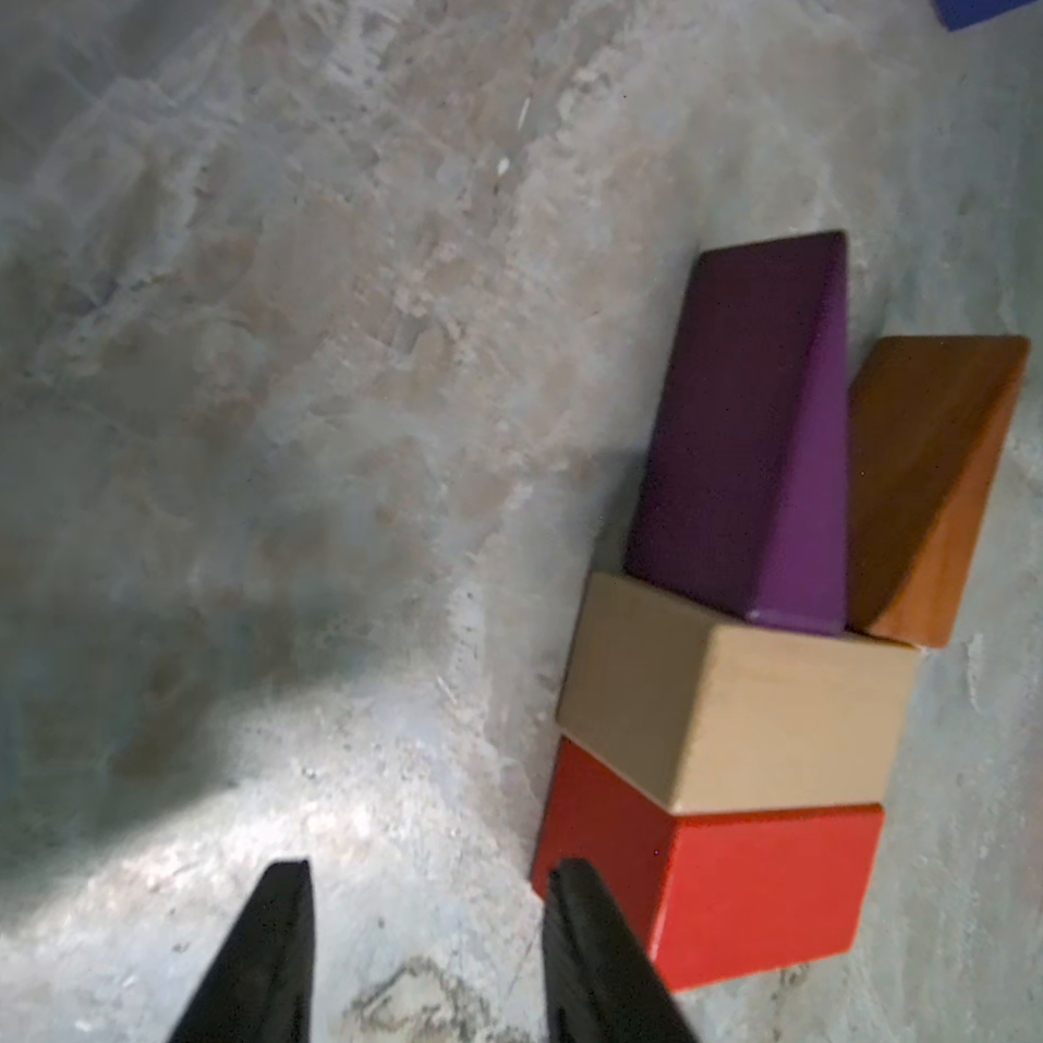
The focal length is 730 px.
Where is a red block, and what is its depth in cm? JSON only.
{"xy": [740, 875], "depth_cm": 12.3}
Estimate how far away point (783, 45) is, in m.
0.14
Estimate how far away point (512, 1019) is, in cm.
14.4
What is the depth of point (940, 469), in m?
0.14
